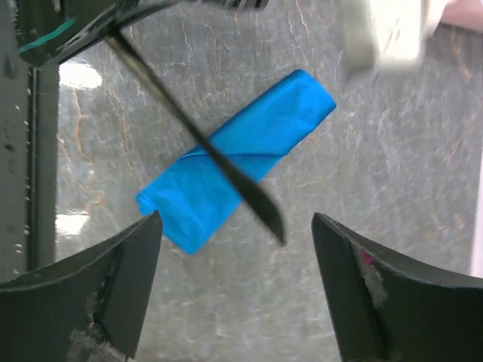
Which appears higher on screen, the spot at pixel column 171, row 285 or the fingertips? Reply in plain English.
The fingertips are higher in the photo.
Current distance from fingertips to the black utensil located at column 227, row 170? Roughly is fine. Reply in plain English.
The distance separating the black utensil located at column 227, row 170 from the fingertips is 31 millimeters.
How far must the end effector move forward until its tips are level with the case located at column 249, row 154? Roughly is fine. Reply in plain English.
In the gripper's forward direction, the gap from the tips to the case located at column 249, row 154 measures 170 millimeters.
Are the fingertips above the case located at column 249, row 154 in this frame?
No.
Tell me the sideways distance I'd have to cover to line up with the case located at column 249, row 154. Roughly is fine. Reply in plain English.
To be in line with the case located at column 249, row 154, the fingertips should slide 14 millimeters right.
